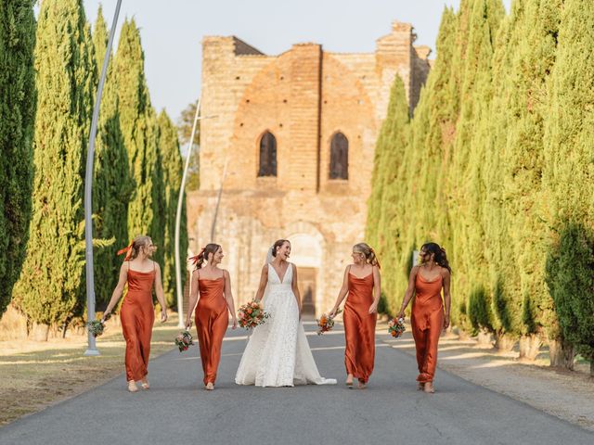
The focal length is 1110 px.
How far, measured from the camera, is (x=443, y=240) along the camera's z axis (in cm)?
3092

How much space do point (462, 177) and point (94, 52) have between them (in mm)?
9780

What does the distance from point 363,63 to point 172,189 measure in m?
14.8

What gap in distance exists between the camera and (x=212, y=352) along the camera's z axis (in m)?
13.5

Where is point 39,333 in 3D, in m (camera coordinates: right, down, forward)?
(-5.90, 2.54, 25.53)

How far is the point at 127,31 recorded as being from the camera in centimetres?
3747

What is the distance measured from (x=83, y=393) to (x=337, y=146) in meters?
46.7

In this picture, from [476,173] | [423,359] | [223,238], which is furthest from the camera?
[223,238]

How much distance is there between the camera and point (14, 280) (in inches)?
595

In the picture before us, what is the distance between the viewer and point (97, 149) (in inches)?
1118

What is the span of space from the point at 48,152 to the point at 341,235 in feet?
106

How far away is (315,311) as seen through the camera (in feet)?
195

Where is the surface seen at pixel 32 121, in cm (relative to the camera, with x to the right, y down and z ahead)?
(-356, -136, 1505)

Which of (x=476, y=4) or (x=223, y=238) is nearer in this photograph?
(x=476, y=4)

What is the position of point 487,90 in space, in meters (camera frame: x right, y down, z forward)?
(4.52, -3.13, 26.41)

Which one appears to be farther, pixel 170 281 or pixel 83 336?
pixel 170 281

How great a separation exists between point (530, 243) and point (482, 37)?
9365 mm

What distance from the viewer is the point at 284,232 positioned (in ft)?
187

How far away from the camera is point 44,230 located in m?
25.1

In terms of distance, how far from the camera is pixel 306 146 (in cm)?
5772

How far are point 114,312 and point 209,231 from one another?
983 inches

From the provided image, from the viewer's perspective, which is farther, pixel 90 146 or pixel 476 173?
pixel 476 173

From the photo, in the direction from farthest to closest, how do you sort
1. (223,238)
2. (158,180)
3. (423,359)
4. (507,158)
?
1. (223,238)
2. (158,180)
3. (507,158)
4. (423,359)
